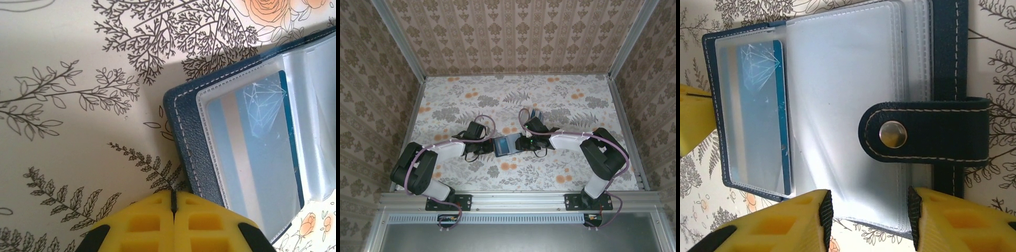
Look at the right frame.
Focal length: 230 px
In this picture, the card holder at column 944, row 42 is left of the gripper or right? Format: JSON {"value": "right"}
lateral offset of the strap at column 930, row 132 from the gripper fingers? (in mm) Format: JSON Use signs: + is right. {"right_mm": 19}
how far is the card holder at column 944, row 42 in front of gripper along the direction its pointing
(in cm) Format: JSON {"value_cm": 1.5}
